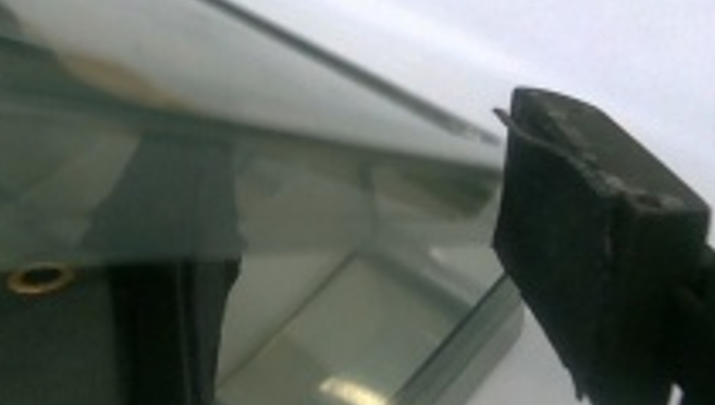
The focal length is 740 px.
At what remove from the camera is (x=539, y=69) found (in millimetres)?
229

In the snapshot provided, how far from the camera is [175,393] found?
78 millimetres

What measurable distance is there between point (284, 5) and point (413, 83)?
0.065m

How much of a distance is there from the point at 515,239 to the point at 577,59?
0.492 feet

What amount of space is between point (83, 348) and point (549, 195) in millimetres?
54

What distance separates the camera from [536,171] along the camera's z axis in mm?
90

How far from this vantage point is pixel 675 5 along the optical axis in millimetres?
238

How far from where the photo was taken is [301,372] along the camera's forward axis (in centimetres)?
17.8

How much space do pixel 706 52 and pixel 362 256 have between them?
12.2cm

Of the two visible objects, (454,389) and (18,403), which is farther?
(454,389)

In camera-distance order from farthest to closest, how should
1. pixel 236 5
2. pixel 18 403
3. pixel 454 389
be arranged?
1. pixel 236 5
2. pixel 454 389
3. pixel 18 403

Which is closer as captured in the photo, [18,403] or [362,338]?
[18,403]

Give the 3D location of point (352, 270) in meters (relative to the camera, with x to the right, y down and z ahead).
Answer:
(-0.002, 0.017, 0.194)

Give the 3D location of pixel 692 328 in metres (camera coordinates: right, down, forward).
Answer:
(0.033, 0.012, 0.075)

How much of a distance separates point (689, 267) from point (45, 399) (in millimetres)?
61

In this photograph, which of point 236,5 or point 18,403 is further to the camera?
point 236,5

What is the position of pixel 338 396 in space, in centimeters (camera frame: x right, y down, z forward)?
(-0.5, 4.5, 17.4)

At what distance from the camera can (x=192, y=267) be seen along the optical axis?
0.251 ft

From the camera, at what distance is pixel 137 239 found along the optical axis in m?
0.074

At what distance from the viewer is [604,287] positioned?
0.078 metres

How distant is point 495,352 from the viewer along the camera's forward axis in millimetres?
175

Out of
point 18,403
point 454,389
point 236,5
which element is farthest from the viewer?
point 236,5
